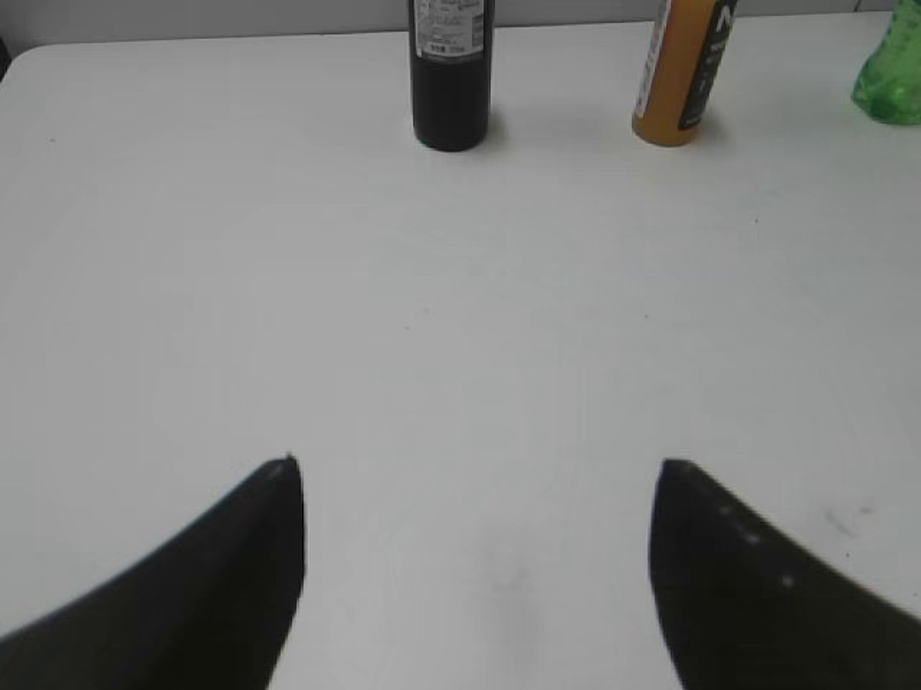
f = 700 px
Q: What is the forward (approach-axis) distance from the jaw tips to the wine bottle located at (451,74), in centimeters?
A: 44.4 cm
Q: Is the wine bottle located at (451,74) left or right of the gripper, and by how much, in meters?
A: left: 0.015 m
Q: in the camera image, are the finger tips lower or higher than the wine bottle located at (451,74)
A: lower
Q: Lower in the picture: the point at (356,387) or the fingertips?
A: the fingertips
